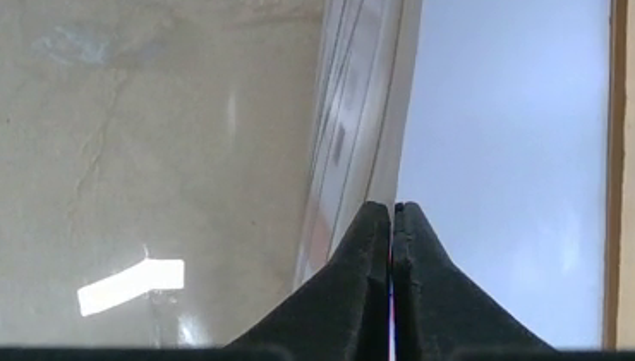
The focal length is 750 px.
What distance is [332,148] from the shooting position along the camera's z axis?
0.932ft

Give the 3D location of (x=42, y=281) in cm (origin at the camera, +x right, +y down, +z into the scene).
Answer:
(-10.1, 3.7, 28.9)

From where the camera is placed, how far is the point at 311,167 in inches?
11.89

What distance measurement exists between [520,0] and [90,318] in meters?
0.215

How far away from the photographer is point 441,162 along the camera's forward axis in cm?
31.6

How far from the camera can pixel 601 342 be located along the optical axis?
1.177 feet

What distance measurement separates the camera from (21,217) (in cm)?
28.2

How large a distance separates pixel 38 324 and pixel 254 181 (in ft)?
0.313

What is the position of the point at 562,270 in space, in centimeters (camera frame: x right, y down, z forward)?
(11.6, 4.3, 34.6)

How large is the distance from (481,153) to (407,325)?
241 millimetres

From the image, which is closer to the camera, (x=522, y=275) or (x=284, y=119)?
(x=284, y=119)

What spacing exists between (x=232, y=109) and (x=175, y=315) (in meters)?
0.085

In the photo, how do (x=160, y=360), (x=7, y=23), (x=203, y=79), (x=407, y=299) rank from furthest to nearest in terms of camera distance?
(x=203, y=79)
(x=7, y=23)
(x=407, y=299)
(x=160, y=360)

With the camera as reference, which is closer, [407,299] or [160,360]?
[160,360]

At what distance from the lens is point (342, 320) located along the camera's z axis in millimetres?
88

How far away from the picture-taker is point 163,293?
0.302m

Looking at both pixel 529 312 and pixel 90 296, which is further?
pixel 529 312

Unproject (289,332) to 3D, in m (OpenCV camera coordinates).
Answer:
(-0.003, 0.017, 0.084)

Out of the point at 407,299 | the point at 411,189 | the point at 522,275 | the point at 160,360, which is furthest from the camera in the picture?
the point at 522,275

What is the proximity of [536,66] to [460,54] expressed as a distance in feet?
0.120

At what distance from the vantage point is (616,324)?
1.121 feet

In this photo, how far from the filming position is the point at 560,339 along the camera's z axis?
0.355 meters

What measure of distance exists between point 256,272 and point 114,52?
102 mm
